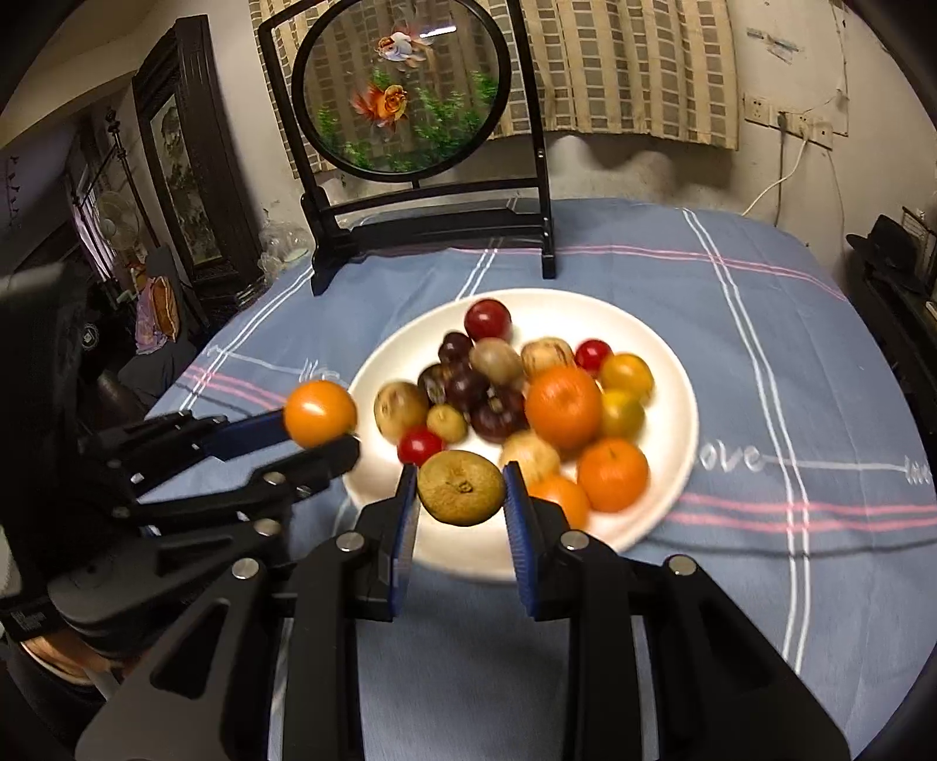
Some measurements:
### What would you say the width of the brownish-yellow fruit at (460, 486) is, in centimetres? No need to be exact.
3 centimetres

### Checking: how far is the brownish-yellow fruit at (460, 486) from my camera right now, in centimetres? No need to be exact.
10 centimetres

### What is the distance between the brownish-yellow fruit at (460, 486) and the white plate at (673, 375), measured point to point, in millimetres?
200 millimetres

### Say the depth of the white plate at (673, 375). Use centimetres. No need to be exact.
23 centimetres

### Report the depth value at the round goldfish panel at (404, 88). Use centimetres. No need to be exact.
33 centimetres

